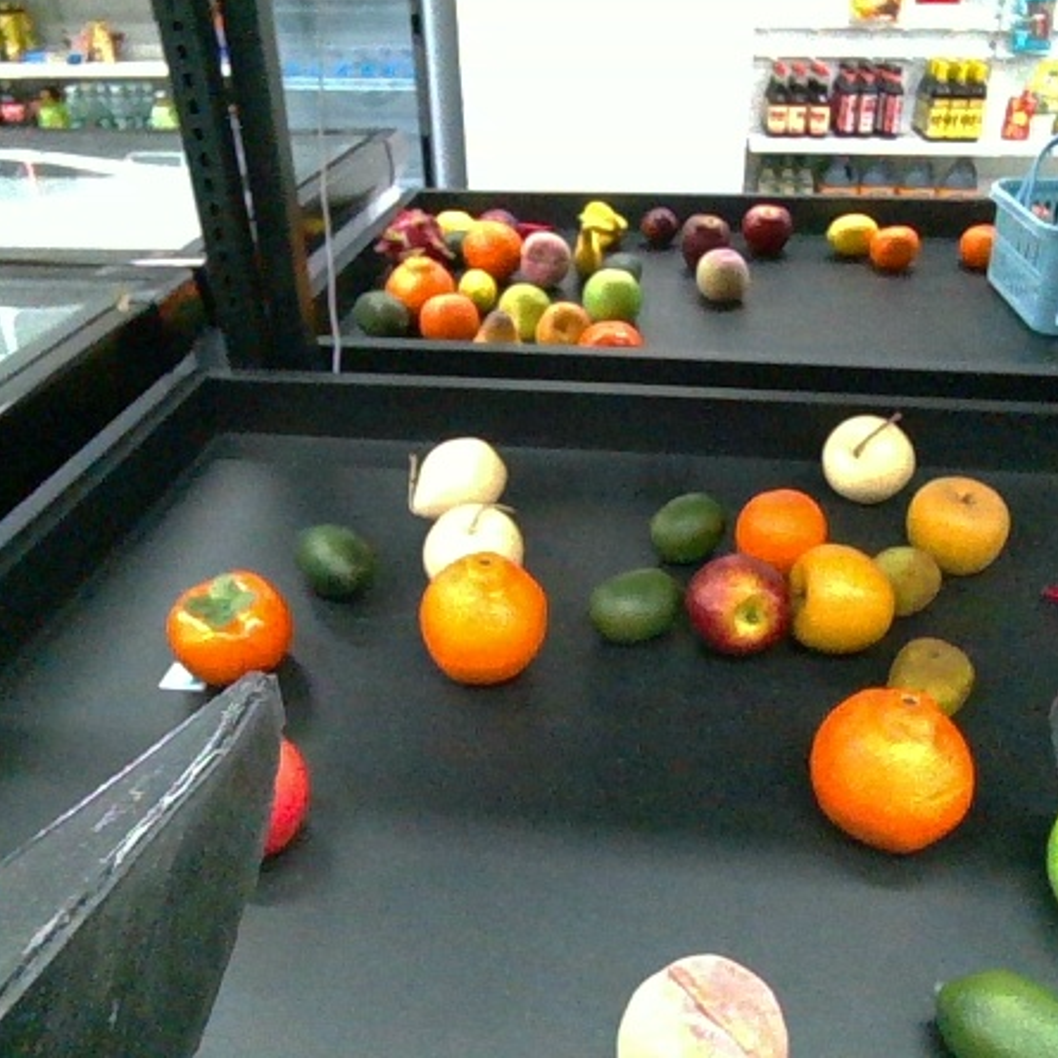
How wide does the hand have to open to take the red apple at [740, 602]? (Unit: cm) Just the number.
8
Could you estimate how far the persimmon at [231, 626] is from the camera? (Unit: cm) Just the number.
70
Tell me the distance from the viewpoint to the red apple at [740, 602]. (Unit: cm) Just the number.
74
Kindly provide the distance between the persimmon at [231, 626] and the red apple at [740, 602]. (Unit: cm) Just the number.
39
